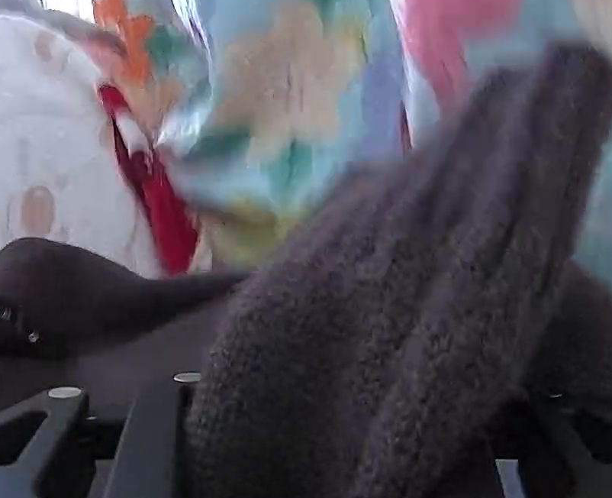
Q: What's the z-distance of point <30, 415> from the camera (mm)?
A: 82 mm.
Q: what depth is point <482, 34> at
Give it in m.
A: 0.217 m.
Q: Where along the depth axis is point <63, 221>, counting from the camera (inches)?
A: 19.3 in.
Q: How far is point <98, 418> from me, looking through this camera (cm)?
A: 8.5 cm.
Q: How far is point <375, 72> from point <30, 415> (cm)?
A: 37.9 cm.
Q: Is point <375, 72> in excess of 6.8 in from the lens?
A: Yep.
